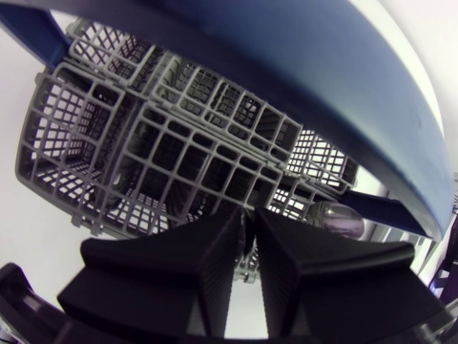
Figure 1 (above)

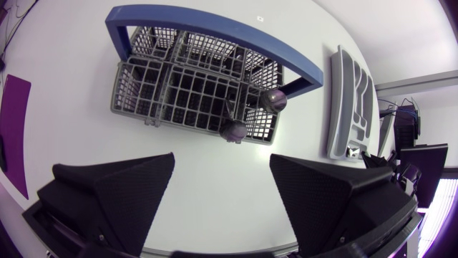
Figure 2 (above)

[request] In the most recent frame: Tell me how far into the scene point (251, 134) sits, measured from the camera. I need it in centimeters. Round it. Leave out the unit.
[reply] 21
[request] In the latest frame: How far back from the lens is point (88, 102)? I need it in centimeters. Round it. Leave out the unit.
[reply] 25
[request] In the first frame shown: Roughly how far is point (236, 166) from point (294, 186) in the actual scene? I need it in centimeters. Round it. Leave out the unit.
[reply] 4
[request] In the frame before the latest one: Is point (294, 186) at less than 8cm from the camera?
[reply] no
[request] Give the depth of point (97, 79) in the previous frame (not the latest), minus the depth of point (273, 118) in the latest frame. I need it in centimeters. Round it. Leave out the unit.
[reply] -13
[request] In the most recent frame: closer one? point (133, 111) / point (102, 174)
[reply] point (102, 174)
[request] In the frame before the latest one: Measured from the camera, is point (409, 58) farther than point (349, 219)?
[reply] yes
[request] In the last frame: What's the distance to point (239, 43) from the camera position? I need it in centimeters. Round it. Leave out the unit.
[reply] 11
